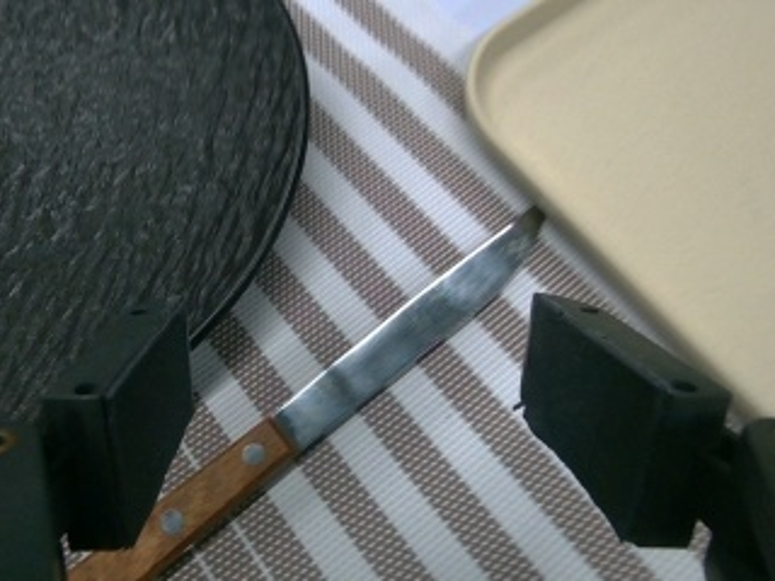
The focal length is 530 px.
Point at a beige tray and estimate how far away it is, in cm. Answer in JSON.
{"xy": [676, 156], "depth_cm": 17.2}
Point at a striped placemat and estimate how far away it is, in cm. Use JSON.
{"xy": [386, 206], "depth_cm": 17.9}
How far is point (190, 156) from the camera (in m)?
0.179
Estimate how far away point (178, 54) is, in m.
0.191
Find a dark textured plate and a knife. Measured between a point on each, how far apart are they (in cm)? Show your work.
Dark textured plate: pixel (10, 192), depth ≈ 18.3 cm
Knife: pixel (434, 301), depth ≈ 16.7 cm
Difference across the image ≈ 14.9 cm
Depth difference = 18.3 - 16.7 = 1.6 cm
Total distance = sqrt(difference across the image^2 + depth difference^2) = sqrt(14.9^2 + 1.6^2) = 15.0 cm
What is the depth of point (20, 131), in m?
0.190
